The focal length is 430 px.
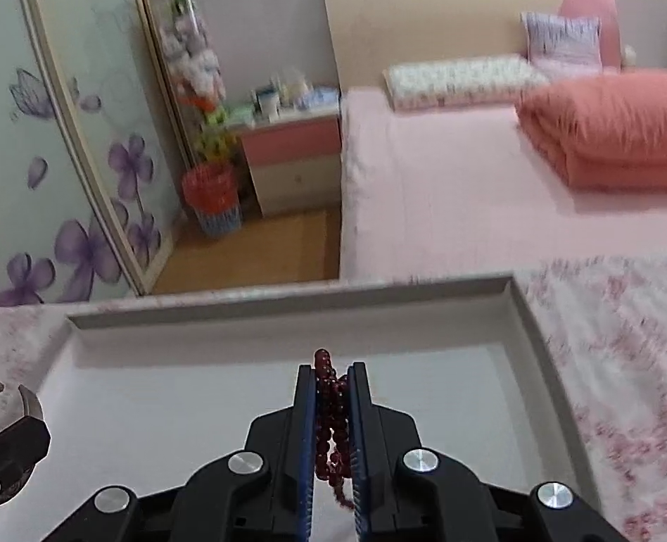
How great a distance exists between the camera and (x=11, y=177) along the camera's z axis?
102.0cm

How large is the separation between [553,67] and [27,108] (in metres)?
2.066

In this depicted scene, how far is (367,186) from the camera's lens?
3.795 ft

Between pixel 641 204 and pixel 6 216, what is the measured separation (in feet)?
5.659

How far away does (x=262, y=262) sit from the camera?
1736mm

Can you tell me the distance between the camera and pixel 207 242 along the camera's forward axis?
1.966 meters

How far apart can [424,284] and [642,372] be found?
15.0 cm

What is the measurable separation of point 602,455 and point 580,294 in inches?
5.05

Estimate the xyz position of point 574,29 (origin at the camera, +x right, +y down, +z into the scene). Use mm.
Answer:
(1143, -1142, 1589)

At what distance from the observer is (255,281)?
1.643m

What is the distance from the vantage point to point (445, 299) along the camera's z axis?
26.5 centimetres

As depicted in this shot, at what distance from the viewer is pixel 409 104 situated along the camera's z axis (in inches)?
62.42

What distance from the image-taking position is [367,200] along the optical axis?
1093 millimetres

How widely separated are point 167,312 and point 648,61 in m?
2.688

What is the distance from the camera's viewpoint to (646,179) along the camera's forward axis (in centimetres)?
87.7

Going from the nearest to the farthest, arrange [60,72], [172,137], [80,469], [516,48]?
[80,469] → [60,72] → [516,48] → [172,137]

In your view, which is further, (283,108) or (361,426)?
(283,108)

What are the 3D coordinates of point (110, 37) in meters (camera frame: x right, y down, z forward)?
(-0.968, -1.009, 1.502)

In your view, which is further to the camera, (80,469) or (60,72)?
(60,72)

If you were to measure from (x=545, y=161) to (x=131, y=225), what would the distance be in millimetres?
1552

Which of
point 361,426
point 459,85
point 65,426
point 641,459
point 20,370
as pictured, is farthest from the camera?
point 459,85

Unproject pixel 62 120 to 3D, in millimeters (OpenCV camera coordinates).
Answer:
(-957, -530, 1254)

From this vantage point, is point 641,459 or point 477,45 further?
point 477,45
